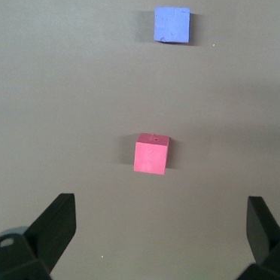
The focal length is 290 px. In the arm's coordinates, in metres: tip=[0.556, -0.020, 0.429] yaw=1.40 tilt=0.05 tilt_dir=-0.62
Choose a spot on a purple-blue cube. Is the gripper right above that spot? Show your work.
Purple-blue cube: pixel (171, 24)
Going straight down, the gripper lands at: (179, 104)
Error right in the image ≈ -0.009 m
Error up in the image ≈ 0.151 m
Image right, in the arm's axes = (cos(yaw), sin(yaw)) = (cos(1.40), sin(1.40)) = (0.170, 0.985)
Image up, in the arm's axes = (-sin(yaw), cos(yaw)) = (-0.985, 0.170)
Move = error right × image right + error up × image up = -0.009 × (0.170, 0.985) + 0.151 × (-0.985, 0.170) = (-0.150, 0.017) m
Target = tip + move = (0.556, -0.020) + (-0.150, 0.017) = (0.406, -0.003) m
Length of the move = √((-0.150)² + 0.017²) = 0.151 m
Lined up (within 0.02 m)? 0.151 ≥ 0.02, so no
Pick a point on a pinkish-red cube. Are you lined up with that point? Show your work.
Pinkish-red cube: pixel (152, 153)
Going straight down, the gripper lands at: (179, 104)
Error right in the image ≈ -0.052 m
Error up in the image ≈ -0.086 m
Image right, in the arm's axes = (cos(yaw), sin(yaw)) = (cos(1.40), sin(1.40)) = (0.170, 0.985)
Image up, in the arm's axes = (-sin(yaw), cos(yaw)) = (-0.985, 0.170)
Move = error right × image right + error up × image up = -0.052 × (0.170, 0.985) + (-0.086) × (-0.985, 0.170) = (0.076, -0.066) m
Target = tip + move = (0.556, -0.020) + (0.076, -0.066) = (0.632, -0.086) m
Length of the move = √(0.076² + (-0.066)²) = 0.101 m
Lined up (within 0.02 m)? 0.101 ≥ 0.02, so no
